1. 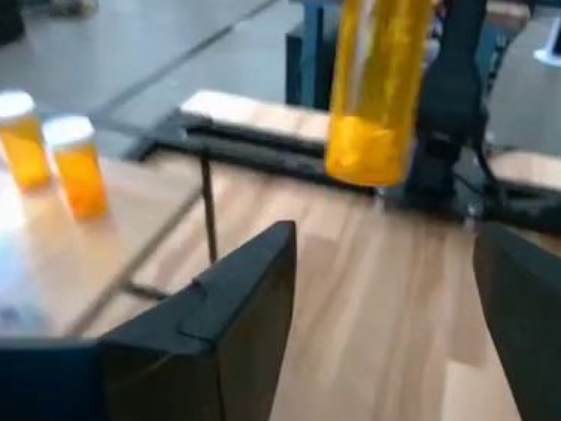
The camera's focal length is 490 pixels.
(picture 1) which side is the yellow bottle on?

Left

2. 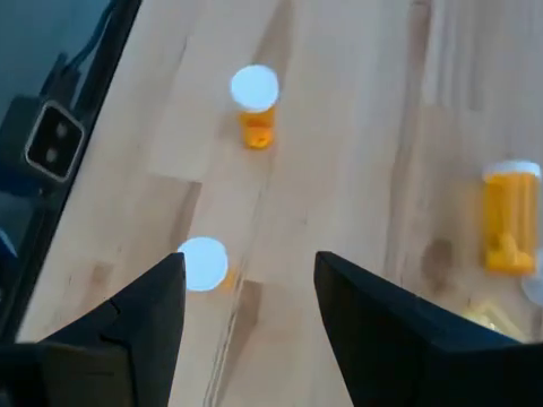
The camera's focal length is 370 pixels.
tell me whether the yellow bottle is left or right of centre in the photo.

Right

